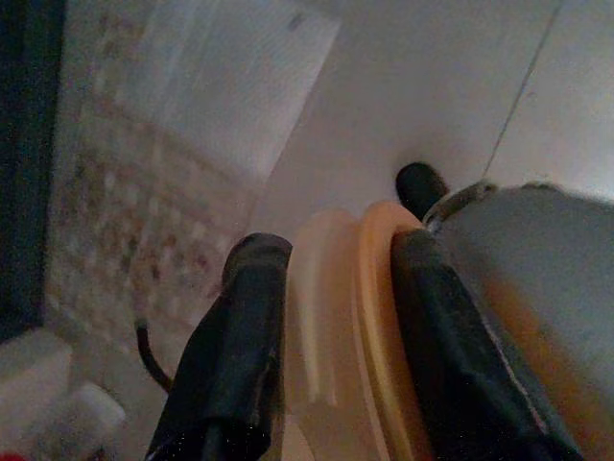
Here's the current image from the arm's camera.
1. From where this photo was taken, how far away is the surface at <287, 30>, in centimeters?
The surface at <287, 30> sits about 58.3 centimeters away.
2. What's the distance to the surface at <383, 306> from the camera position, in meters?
0.071 meters.
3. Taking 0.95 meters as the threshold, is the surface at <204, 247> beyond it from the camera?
No.
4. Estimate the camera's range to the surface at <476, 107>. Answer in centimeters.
The depth is 54.6 centimeters.
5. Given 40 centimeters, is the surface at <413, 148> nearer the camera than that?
No.
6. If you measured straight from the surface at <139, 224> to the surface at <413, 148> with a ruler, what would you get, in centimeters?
51.5 centimeters or so.
